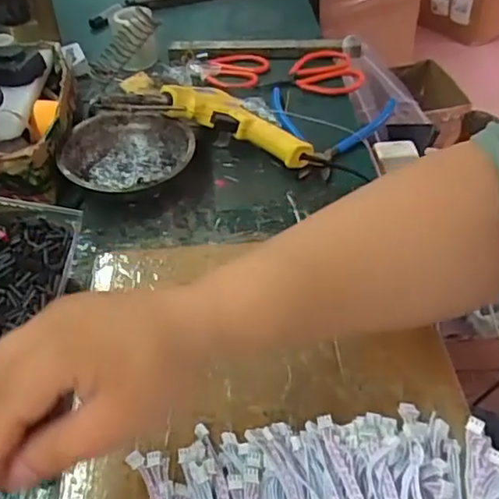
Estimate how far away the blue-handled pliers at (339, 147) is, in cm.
58.8
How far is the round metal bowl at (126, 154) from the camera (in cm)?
57.3
